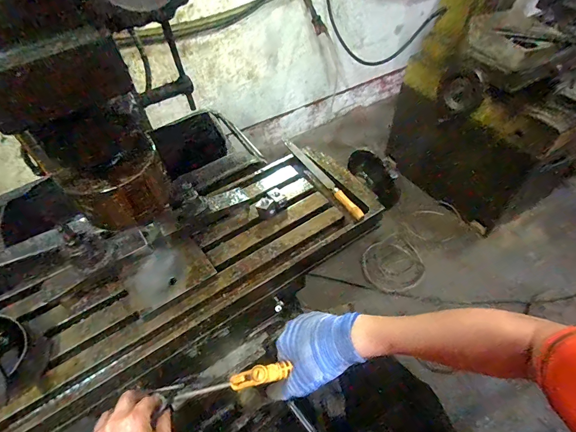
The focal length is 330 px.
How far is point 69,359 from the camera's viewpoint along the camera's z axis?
46.3 centimetres

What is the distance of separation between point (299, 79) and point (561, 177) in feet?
4.580

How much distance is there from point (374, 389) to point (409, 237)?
109.9 cm

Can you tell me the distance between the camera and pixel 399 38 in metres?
2.178

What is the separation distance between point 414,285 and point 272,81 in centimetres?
132.7

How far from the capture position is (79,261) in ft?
1.625

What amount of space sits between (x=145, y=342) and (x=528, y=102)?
1410 millimetres

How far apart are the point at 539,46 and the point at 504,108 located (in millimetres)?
377

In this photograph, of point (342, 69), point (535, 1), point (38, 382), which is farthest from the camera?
point (342, 69)

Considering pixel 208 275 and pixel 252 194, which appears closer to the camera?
pixel 208 275

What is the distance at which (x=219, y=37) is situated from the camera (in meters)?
1.610

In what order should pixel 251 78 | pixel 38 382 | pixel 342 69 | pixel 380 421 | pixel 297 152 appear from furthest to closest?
pixel 342 69 → pixel 251 78 → pixel 297 152 → pixel 380 421 → pixel 38 382

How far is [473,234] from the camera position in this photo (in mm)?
1629

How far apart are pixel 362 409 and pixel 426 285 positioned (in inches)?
44.60

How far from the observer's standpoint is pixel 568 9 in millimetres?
1159

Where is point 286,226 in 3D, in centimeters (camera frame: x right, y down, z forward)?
(-0.2, 2.0, 60.7)

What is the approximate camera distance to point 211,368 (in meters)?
0.602

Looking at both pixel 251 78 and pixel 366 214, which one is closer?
pixel 366 214

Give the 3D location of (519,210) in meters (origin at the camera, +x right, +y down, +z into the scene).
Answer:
(1.095, -0.022, 1.564)

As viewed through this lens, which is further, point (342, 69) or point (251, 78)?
point (342, 69)

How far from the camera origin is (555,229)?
1490 mm

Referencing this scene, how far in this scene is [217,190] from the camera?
0.624 meters

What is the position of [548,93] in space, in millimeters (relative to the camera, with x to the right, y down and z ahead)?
(884, -413, 1147)
